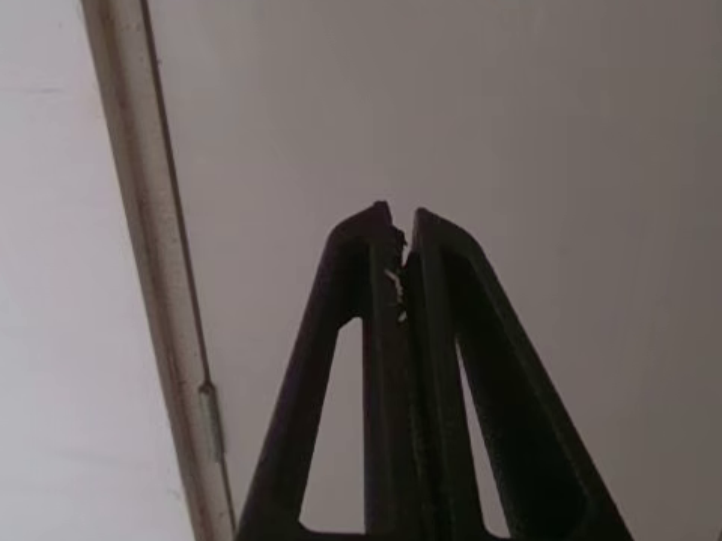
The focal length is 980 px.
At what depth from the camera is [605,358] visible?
854 millimetres

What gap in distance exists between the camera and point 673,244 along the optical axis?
76.7 centimetres

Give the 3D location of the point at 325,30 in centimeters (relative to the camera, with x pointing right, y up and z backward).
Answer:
(-2.4, 16.1, -67.0)

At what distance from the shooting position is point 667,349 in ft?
2.759

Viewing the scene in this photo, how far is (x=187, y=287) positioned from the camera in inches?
33.05

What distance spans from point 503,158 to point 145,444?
1.463 ft

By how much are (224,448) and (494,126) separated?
454 millimetres

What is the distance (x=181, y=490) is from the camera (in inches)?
38.61

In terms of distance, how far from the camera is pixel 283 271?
2.678 ft

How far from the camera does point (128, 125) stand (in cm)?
72.6

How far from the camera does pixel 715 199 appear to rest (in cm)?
73.8

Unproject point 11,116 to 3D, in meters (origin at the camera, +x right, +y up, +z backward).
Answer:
(-0.249, 0.109, -0.695)

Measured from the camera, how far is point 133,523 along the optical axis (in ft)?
3.362

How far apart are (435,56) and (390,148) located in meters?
0.081

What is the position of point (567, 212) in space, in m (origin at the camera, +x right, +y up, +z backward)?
(0.155, 0.043, -0.754)

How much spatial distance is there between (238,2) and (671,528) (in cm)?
68.4

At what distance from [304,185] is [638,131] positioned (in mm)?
245
